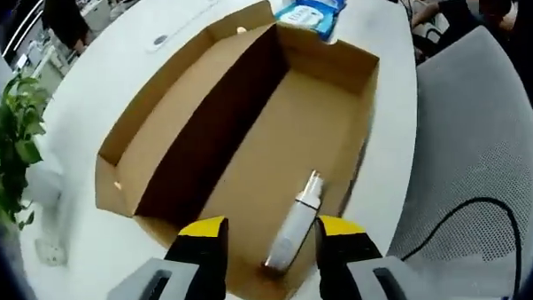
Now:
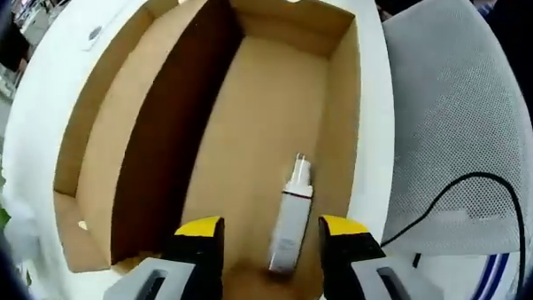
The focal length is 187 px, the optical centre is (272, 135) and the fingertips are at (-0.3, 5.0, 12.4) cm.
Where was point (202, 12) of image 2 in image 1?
[254, 46]
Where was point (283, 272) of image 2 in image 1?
[277, 267]
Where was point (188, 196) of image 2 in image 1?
[214, 189]
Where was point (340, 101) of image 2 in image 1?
[356, 130]
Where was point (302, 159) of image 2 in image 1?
[317, 176]
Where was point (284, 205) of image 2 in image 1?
[293, 210]
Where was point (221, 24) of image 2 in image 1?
[269, 57]
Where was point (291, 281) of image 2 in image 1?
[282, 278]
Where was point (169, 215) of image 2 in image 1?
[194, 200]
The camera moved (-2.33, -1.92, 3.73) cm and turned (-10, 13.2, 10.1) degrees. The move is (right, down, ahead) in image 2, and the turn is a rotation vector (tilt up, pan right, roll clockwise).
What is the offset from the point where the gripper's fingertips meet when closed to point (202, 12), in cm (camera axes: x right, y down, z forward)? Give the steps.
Same point in image 1: (254, 46)
Lens distortion: too large to triangulate
Estimated depth ≈ 14.2 cm
Right of the camera ≈ -6.8 cm
Down from the camera ≈ -11.8 cm
Offset = (right, down, depth) - fingertips = (-6.8, -11.8, 14.2) - (-0.3, 5.0, 12.4) = (-6.5, -16.8, 1.8) cm
Is that point where the fingertips would close? no
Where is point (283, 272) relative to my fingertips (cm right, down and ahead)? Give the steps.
Same point in image 1: (277, 267)
Lens distortion: large, but it mostly cancels out here
Without the rotation = (277, 267) rotated by (10, -13.2, -10.1) degrees = (254, 225)
Disparity in y = 225 - 272 = -47 px
Pixels from centre = 225 - 135 = 90 px
Depth = (focal length * move down - pixels from centre * move ahead) / disparity = (187 * (-1.92) - 90 * 3.73) / (-47) = (-359.04 - 335.7) / (-47) = -694.74 / (-47) = 14.8 cm
Right of the camera ≈ 1.1 cm
Down from the camera ≈ 13.3 cm
Offset = (right, down, depth) - fingertips = (1.1, 13.3, 14.8) - (-0.3, 5.0, 12.4) = (1.4, 8.3, 2.4) cm
Is that point where the fingertips would close? no
